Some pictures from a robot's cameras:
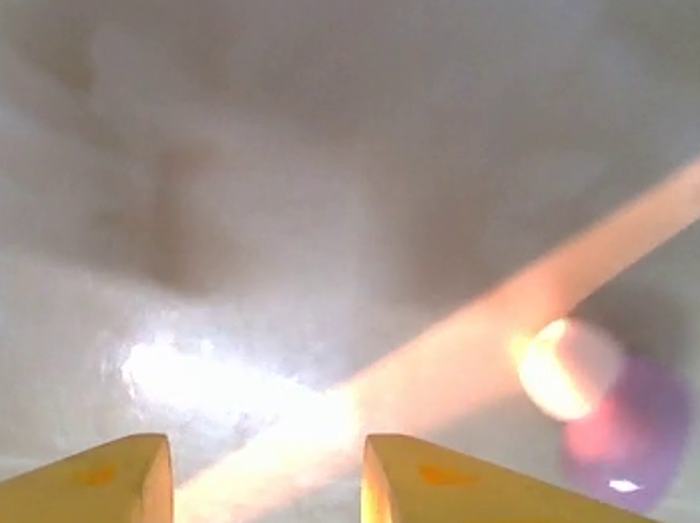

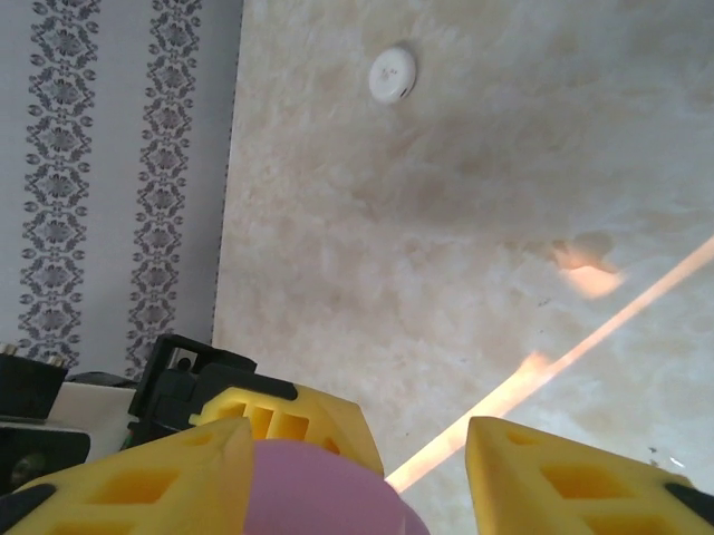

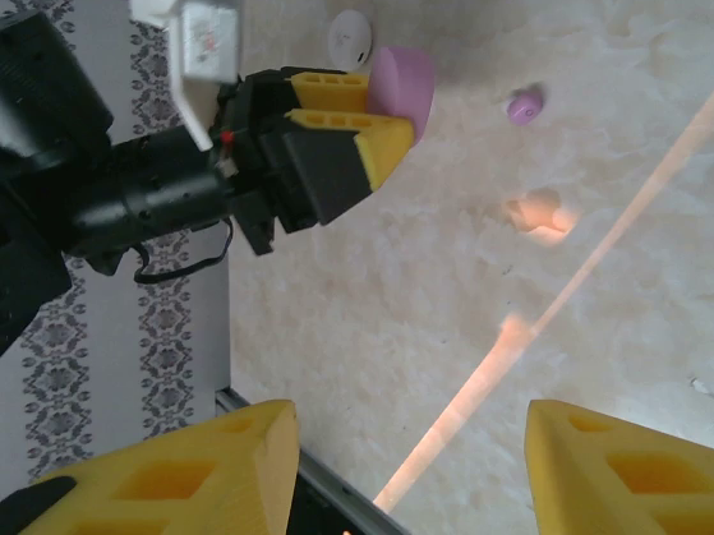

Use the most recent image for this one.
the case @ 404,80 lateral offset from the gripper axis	left: 2 mm
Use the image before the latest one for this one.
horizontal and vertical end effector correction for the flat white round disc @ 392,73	right: 33 mm, then up: 63 mm
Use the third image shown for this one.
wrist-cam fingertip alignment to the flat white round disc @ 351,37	left: 49 mm, then up: 37 mm
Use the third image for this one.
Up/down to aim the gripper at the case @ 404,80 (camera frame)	up
